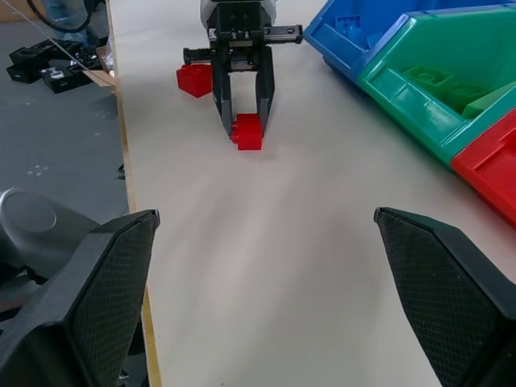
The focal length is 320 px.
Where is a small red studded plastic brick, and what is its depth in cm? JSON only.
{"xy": [246, 136], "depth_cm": 25.1}
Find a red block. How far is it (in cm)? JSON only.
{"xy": [486, 163], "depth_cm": 19.7}
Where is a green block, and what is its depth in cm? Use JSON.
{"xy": [423, 74], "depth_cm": 27.1}
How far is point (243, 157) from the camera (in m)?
0.25
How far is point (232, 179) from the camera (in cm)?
23.2
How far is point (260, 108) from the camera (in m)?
0.26
